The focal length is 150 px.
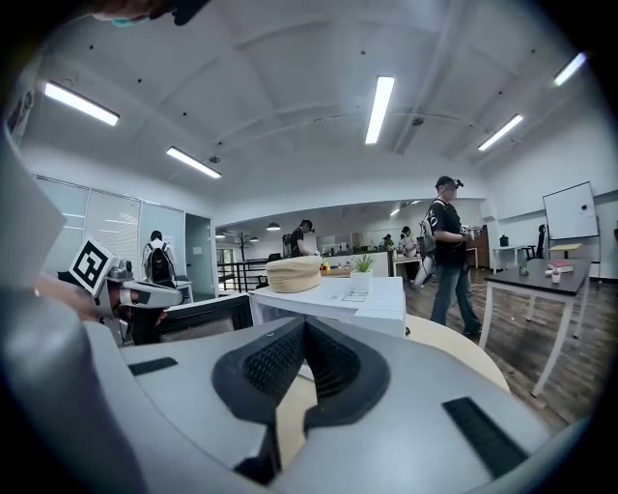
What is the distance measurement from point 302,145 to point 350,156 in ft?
3.94

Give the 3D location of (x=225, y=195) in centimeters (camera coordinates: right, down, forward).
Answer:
(-247.0, -150.9, 397.9)

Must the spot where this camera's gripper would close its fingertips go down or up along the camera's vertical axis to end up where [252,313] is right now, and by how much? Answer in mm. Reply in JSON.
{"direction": "down", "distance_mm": 167}

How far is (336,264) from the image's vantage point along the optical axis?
3.07 m

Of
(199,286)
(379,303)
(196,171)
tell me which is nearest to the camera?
(379,303)

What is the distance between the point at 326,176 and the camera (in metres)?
3.32

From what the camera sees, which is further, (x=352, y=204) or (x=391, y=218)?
(x=391, y=218)

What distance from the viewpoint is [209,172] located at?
95.78 inches

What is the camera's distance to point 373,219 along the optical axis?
3.92 meters

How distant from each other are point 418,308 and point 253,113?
4735mm

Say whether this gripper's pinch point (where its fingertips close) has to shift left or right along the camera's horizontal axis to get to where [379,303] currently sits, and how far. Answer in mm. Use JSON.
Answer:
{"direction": "right", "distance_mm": 149}

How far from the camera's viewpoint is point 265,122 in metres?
2.42

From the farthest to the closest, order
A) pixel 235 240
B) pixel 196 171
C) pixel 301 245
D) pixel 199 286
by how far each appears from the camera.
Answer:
pixel 235 240 > pixel 199 286 > pixel 196 171 > pixel 301 245

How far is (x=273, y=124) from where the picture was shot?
251.8 centimetres

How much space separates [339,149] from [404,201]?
6.688 feet

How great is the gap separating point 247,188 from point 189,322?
13.640 feet

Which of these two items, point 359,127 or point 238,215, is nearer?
point 359,127

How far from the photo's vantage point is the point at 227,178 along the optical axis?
13.015ft

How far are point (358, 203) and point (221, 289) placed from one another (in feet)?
16.12

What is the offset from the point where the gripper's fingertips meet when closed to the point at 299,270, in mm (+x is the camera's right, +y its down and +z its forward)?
(-13, 18, 291)

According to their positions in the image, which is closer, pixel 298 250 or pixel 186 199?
pixel 298 250

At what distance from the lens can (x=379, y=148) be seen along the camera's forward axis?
120.67 inches

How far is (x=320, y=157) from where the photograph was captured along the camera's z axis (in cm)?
336.5

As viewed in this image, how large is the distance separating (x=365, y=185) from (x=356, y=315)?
11.495 ft

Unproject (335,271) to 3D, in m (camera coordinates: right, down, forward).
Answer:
(0.496, 0.462, 2.481)

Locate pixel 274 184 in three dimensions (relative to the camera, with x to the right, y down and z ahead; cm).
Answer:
(-84.0, -157.6, 360.7)

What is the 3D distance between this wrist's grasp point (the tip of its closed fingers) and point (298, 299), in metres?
0.25
